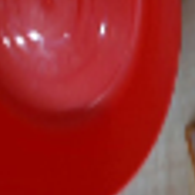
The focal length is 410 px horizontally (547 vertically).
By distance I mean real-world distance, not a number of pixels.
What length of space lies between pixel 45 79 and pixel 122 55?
3.9cm

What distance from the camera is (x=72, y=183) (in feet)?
0.617

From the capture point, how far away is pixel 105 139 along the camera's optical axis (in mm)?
192

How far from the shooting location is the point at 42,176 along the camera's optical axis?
192 mm

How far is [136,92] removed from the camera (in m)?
0.189

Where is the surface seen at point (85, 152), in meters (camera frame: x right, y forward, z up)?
(-0.006, 0.194, -0.019)

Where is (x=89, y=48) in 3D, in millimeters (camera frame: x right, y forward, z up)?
(-4, 200, 17)

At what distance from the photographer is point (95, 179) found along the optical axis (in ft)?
0.606

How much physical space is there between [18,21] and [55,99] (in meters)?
0.032

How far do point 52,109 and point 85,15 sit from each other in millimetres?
38

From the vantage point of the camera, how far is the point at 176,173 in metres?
0.214

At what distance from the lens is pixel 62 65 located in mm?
203

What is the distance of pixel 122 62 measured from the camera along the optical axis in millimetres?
198

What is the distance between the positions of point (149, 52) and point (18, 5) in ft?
0.206

